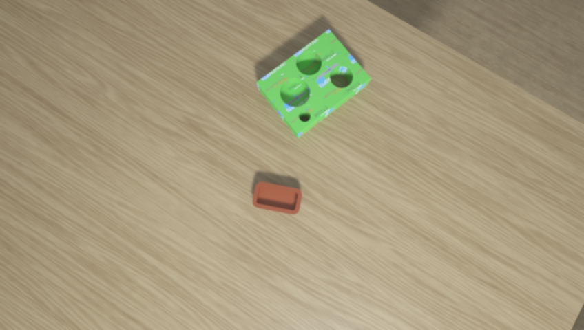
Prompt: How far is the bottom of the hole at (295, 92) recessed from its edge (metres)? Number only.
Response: 0.019

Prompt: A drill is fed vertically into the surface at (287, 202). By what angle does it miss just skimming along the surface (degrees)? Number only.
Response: 90

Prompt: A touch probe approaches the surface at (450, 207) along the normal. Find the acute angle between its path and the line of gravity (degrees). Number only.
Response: 0

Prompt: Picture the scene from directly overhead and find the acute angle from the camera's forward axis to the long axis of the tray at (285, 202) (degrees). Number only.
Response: 80

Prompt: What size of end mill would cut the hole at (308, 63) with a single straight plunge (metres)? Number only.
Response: 0.043

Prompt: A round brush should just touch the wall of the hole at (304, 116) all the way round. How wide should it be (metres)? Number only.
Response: 0.019

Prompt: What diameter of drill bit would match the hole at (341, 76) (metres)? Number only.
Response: 0.039

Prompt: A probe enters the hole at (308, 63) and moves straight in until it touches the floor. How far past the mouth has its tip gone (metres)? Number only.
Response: 0.028

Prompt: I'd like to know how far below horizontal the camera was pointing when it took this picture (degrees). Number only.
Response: 83

